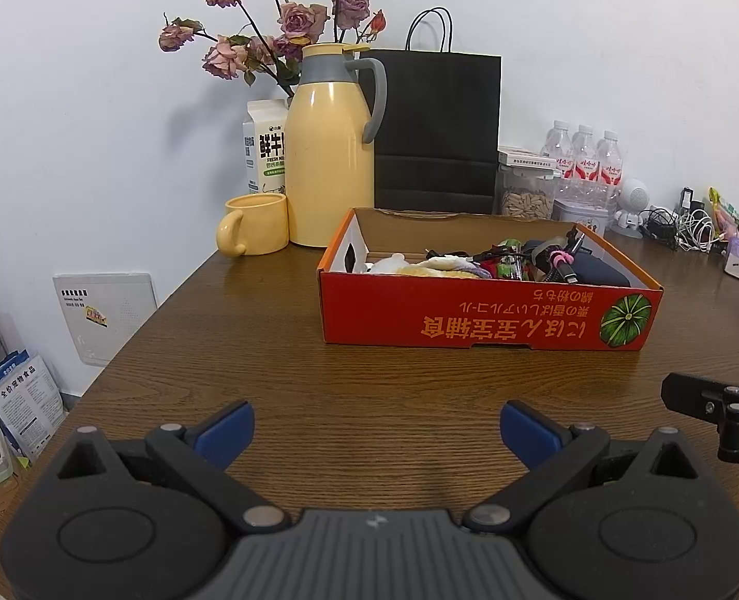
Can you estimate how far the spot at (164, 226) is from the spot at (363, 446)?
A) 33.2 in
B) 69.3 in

A

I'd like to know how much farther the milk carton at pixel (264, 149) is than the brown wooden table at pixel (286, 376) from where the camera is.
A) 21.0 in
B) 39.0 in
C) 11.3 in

C

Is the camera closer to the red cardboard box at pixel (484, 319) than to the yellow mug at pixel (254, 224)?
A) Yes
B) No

A

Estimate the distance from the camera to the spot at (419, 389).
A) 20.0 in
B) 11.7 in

B

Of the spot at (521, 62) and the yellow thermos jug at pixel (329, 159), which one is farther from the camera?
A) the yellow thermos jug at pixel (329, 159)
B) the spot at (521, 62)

B

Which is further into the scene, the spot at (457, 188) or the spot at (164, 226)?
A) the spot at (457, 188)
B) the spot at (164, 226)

B

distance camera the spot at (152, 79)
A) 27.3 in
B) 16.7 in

A

